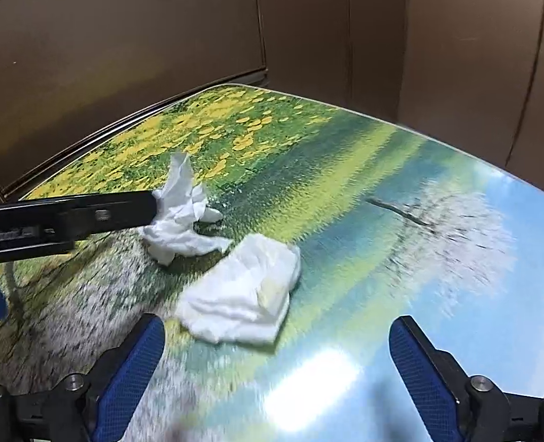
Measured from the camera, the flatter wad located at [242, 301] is 16 cm away.
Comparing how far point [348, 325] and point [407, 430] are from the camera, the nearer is point [407, 430].
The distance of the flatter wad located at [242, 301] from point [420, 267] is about 11 cm.
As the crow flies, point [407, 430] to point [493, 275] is 12 cm.
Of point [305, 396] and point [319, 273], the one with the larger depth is point [319, 273].
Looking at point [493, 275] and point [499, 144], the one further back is point [499, 144].
